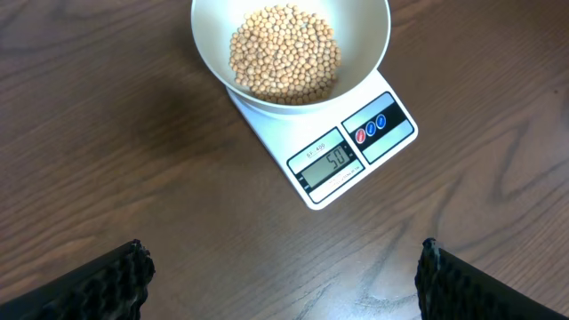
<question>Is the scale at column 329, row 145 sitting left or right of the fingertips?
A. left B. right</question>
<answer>B</answer>
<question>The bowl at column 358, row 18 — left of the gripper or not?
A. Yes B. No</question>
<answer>B</answer>
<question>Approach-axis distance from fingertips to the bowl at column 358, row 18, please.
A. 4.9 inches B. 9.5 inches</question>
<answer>B</answer>
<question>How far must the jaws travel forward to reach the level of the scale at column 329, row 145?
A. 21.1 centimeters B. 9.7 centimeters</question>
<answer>A</answer>
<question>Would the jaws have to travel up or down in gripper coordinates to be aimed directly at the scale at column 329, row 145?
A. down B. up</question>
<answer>A</answer>
